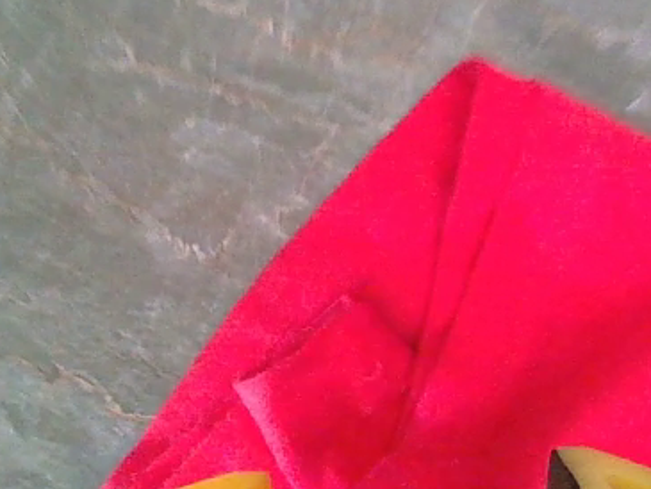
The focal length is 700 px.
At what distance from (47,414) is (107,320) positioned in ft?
0.10

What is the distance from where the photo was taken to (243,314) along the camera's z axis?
186mm

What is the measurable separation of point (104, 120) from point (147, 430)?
83 millimetres

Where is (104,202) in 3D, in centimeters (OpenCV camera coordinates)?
(-5.8, -1.1, 19.3)

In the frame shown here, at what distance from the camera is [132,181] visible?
192mm

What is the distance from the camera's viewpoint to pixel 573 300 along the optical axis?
6.66 inches

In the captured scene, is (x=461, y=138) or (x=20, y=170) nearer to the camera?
(x=461, y=138)

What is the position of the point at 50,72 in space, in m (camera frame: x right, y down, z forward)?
(-0.073, -0.046, 0.196)

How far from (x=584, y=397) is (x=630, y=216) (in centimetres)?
4.6

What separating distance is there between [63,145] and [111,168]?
0.049 feet

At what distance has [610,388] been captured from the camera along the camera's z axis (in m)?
0.17

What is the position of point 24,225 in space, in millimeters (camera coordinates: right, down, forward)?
(-81, -5, 197)

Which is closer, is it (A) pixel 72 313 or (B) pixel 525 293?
(B) pixel 525 293

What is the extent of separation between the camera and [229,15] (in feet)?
0.61

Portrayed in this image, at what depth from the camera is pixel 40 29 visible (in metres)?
0.20

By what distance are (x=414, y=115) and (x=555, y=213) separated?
0.04 meters

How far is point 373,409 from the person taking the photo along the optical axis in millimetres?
178

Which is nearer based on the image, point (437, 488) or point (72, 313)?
point (437, 488)

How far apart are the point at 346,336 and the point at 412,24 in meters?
0.08

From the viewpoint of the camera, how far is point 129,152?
0.19m

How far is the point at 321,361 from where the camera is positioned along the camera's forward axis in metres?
0.18
